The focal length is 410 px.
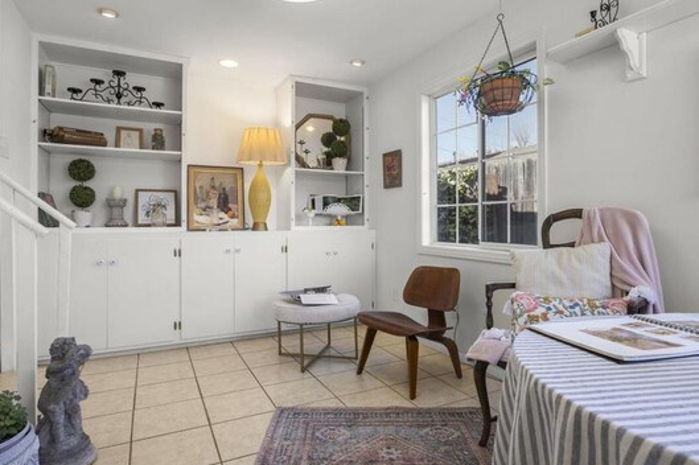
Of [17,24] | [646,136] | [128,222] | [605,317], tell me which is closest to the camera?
[605,317]

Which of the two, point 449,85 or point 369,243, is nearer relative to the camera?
point 449,85

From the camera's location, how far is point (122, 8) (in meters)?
2.66

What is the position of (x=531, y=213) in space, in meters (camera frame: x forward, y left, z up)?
(2.69, -1.19, 0.13)

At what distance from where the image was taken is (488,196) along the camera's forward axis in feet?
9.89

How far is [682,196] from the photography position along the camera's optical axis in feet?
5.98

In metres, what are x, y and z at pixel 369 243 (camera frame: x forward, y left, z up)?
(4.12, -0.20, -0.11)

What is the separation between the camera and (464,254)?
3041 mm

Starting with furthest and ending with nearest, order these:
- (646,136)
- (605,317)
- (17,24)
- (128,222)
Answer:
(128,222), (17,24), (646,136), (605,317)

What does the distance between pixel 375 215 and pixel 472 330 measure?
157 centimetres

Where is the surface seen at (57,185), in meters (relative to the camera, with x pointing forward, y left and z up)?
(3.42, 2.45, 0.40)

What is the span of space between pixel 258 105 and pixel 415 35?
1.81 m

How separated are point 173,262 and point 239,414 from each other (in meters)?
1.56

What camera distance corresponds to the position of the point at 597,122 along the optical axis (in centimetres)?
216

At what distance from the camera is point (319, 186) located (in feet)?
14.4

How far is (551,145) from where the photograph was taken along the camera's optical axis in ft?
7.92

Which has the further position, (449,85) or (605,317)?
(449,85)

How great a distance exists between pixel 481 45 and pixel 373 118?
4.81 feet

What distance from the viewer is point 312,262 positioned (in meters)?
3.87

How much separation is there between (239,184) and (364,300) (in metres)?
1.67

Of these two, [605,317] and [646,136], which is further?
[646,136]

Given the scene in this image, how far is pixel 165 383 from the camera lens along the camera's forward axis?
2701 mm

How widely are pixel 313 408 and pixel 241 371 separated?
810 mm
